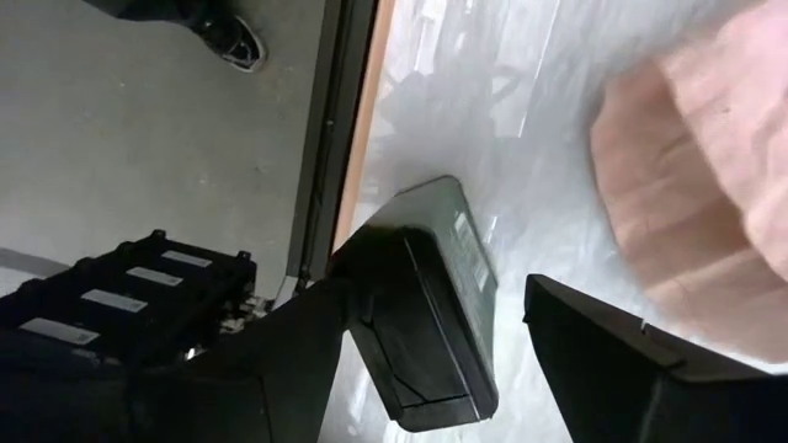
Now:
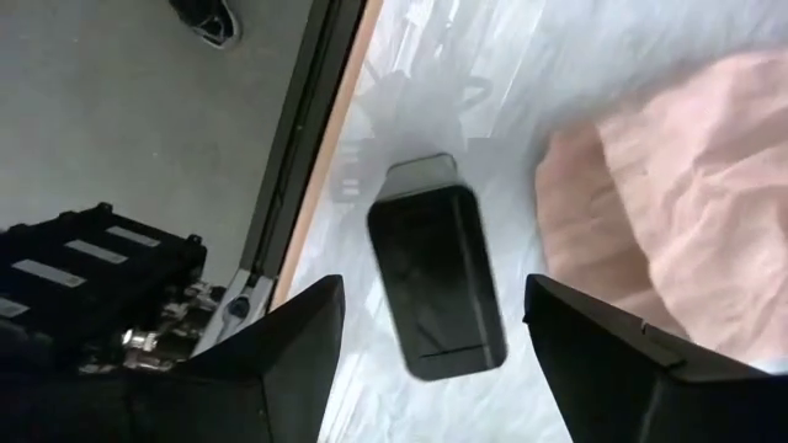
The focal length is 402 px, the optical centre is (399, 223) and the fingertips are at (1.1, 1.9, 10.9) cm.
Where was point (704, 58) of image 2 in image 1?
out of view
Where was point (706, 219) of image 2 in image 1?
out of view
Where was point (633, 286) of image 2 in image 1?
[723, 247]
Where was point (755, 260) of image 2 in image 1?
out of view
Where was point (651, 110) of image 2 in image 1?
[728, 33]
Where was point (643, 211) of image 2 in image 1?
[729, 155]
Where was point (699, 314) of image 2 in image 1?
out of view
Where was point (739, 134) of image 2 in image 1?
out of view
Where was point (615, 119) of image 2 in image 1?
[682, 53]
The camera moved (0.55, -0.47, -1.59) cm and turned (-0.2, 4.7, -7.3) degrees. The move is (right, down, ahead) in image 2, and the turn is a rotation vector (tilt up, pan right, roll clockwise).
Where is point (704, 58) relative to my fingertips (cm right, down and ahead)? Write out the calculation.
Match in image 1: out of view, so can't triangulate
Depth ≈ 16.8 cm
Right of the camera ≈ 12.9 cm
Down from the camera ≈ -7.0 cm
Offset = (right, down, depth) - fingertips = (12.9, -7.0, 16.8) - (1.1, 1.9, 10.9) = (11.8, -8.9, 5.9) cm
Is that point where the fingertips would close? no
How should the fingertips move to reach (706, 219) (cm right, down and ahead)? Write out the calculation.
Match in image 1: out of view, so can't triangulate
Depth ≈ 17.0 cm
Right of the camera = (x - centre x) · depth / focal length = (706 - 399) · 17.0 / 402 = 13.0 cm
Down from the camera = (y - centre y) · depth / focal length = (219 - 223) · 17.0 / 402 = -0.2 cm
Offset = (right, down, depth) - fingertips = (13.0, -0.2, 17.0) - (1.1, 1.9, 10.9) = (11.9, -2.1, 6.1) cm
Is that point where the fingertips would close? no
